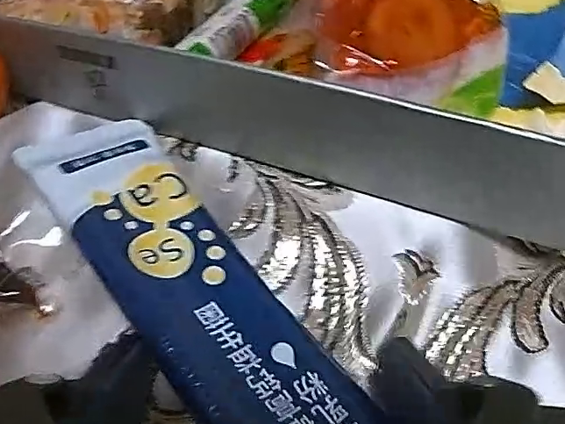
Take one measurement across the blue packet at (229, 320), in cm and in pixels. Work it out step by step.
Actual span ≈ 3.3 cm
Edges: (164, 375), (268, 289)
Span in pixels = √((268 − 164)² + (375 − 289)²) = 135 px
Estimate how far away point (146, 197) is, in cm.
18.0
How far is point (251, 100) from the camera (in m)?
0.189
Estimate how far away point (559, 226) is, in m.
0.172
